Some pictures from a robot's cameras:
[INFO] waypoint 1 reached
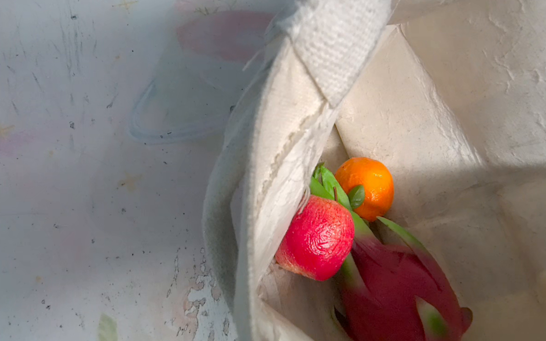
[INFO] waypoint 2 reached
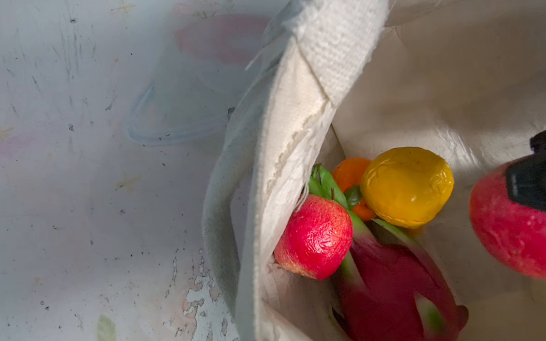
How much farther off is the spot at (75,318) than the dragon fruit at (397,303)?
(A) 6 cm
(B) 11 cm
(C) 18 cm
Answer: (A) 6 cm
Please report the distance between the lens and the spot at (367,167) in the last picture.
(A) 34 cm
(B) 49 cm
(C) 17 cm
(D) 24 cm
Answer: (D) 24 cm
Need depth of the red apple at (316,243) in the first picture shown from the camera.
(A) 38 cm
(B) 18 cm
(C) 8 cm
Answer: (B) 18 cm
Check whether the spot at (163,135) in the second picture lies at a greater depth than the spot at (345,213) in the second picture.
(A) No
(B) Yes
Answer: (B) Yes
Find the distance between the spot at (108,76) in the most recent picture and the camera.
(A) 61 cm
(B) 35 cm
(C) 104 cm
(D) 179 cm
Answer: (B) 35 cm
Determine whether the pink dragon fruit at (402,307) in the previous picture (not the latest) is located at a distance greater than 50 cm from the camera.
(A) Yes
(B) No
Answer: (B) No
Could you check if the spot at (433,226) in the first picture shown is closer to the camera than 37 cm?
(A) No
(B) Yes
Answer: (B) Yes
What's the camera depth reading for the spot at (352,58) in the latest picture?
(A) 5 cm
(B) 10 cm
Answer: (B) 10 cm
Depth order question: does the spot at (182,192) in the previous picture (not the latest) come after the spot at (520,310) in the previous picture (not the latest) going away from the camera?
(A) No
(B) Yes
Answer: (B) Yes
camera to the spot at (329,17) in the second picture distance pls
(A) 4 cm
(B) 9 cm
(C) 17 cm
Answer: (B) 9 cm
